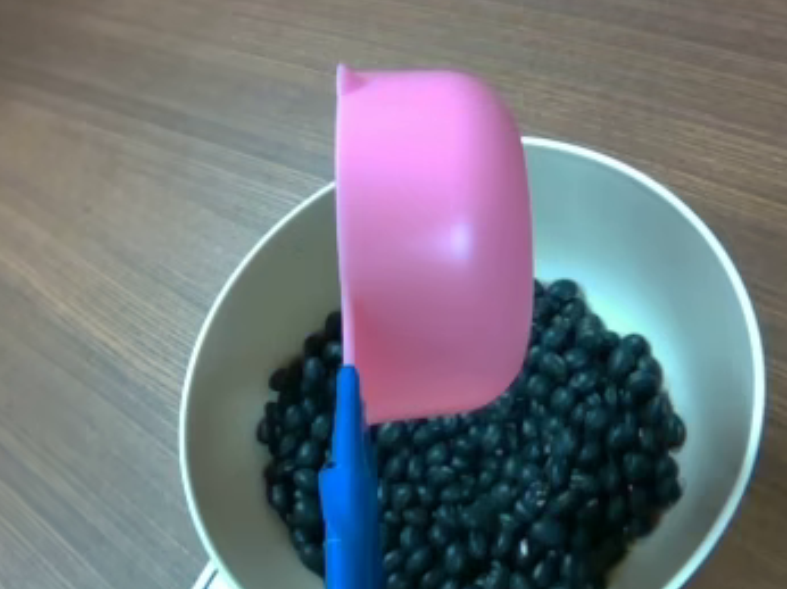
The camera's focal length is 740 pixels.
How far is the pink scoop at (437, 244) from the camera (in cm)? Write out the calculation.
Actual size ≈ 3.3 cm
Endpoints: (340, 244), (531, 244)
Apparent size = 531 − 340 = 191 px
Distance = focal length × actual size ÷ apparent size = 740 × 3.3 ÷ 191 = 12.8 cm
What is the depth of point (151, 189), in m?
0.44
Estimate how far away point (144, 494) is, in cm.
35.2
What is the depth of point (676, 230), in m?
0.21
